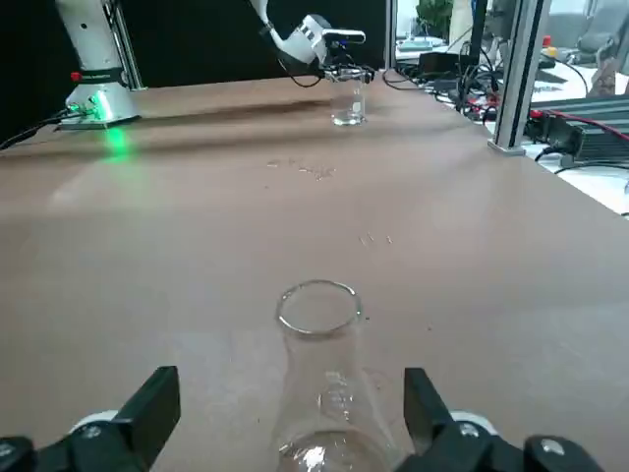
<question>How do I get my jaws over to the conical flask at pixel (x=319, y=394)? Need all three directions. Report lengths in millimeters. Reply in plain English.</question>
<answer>You'd move 11 mm to the right, 80 mm down and 124 mm forward.</answer>
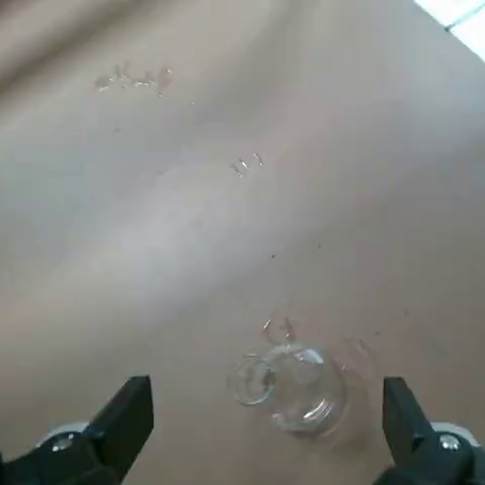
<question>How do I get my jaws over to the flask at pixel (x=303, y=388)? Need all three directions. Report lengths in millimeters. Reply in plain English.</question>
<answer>You'd move 19 mm to the right, 123 mm down and 236 mm forward.</answer>
